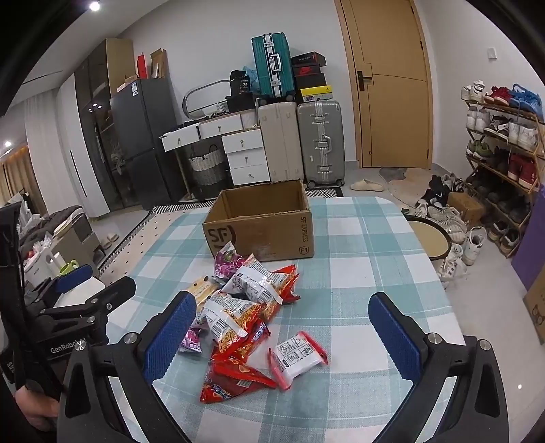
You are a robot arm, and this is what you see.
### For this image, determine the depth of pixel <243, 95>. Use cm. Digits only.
148.7

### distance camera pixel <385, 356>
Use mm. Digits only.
213

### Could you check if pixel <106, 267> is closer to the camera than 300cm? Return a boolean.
true

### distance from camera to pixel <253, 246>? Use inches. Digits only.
15.2

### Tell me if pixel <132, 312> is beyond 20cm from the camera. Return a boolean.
true

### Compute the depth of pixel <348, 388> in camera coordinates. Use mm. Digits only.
189

